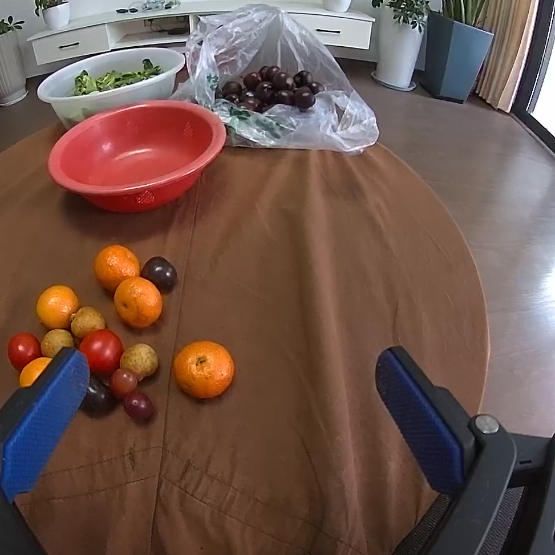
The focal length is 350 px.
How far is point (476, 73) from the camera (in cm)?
158.5
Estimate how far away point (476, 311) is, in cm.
26.1
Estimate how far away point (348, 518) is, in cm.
14.9
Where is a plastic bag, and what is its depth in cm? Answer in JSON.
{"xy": [228, 45], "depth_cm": 42.2}
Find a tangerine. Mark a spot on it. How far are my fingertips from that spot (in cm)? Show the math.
Where the fingertips would meet: at (234, 345), depth ≈ 12.9 cm
Tangerine: at (139, 303), depth ≈ 24.4 cm
Ahead = object depth − fingertip depth = 24.4 − 12.9 = 11.5 cm
Right of the fingertips ≈ -6.7 cm
Down from the fingertips ≈ 0.2 cm
Straight-line distance = √(ahead² + right² + down²) = √(11.5² + (-6.7)² + 0.2²) = 13.3 cm
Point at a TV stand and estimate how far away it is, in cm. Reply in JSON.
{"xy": [101, 32], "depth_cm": 164.9}
